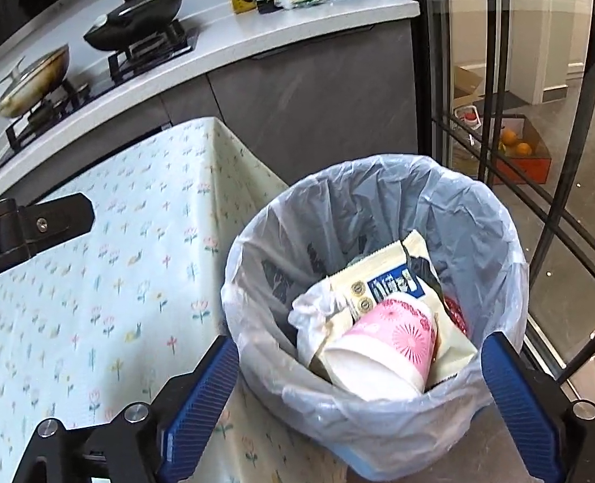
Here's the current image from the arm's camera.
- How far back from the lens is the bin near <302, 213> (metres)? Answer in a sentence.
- The z-distance from the camera to the bin near <302, 213> is 0.365 m.
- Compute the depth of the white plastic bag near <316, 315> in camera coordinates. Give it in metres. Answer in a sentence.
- The white plastic bag near <316, 315> has a depth from the camera of 0.304 m.
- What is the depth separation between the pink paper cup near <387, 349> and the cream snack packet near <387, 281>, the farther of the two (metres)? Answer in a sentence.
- The depth offset of the cream snack packet near <387, 281> relative to the pink paper cup near <387, 349> is 0.080 m.
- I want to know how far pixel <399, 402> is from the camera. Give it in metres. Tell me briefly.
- The picture puts pixel <399, 402> at a depth of 0.195 m.
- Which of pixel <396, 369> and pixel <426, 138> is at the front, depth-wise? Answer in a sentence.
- Between pixel <396, 369> and pixel <426, 138>, the one more in the foreground is pixel <396, 369>.
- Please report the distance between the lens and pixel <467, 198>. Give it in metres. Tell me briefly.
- Pixel <467, 198> sits 0.296 m from the camera.
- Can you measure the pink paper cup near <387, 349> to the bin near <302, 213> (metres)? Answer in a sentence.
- A string stretched from the pink paper cup near <387, 349> to the bin near <302, 213> would measure 0.176 m.
